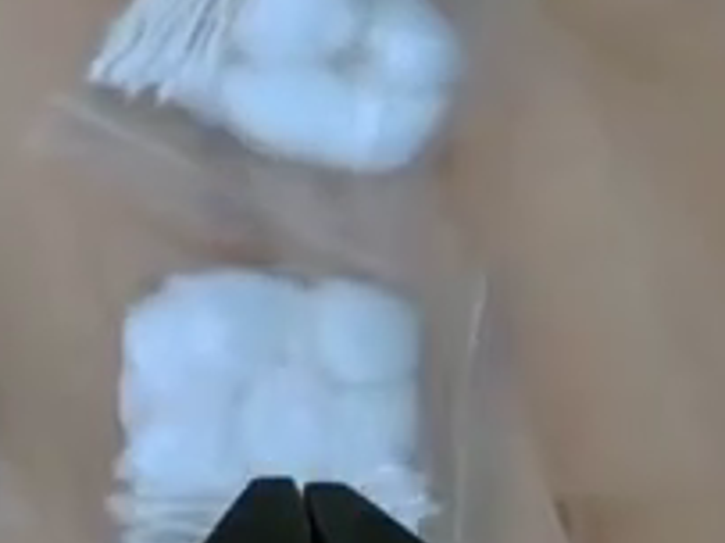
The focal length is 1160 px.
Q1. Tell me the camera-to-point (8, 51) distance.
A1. 0.295 meters

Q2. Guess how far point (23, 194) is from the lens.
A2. 0.292 meters

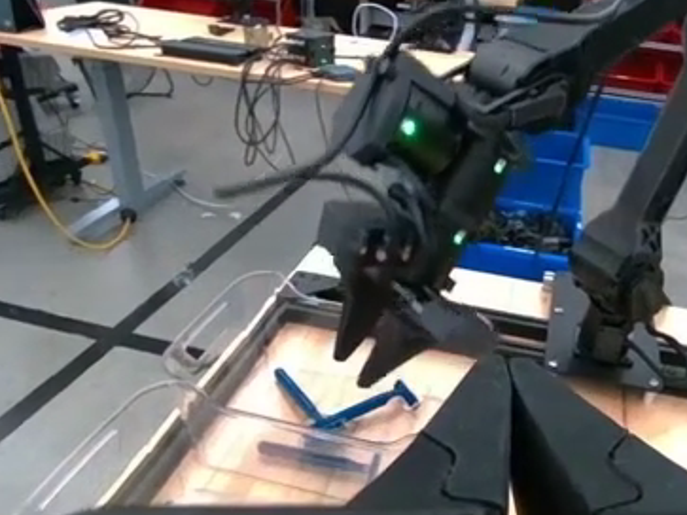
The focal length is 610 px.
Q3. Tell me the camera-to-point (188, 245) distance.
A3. 2.605 meters

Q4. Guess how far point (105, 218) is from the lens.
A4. 2.759 meters

